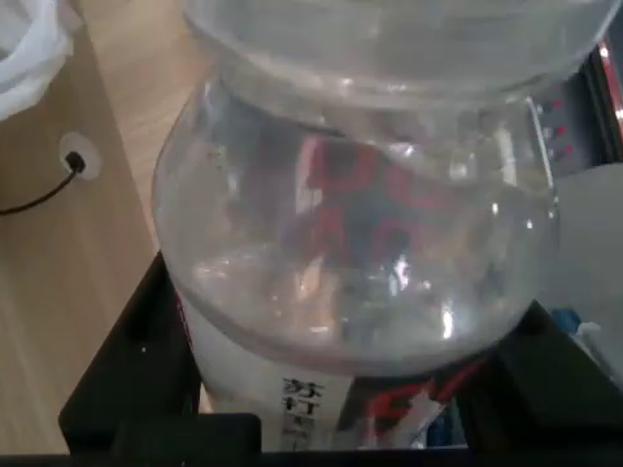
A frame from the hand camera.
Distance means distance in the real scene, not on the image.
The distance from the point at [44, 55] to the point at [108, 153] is 179 mm.
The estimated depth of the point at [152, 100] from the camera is 513 mm.
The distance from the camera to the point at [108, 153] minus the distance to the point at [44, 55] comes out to 168 mm.
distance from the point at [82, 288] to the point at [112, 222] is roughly 96 mm
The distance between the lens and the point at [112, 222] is 502 mm.
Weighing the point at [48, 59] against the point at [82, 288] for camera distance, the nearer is the point at [48, 59].
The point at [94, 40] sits 509 mm from the camera.
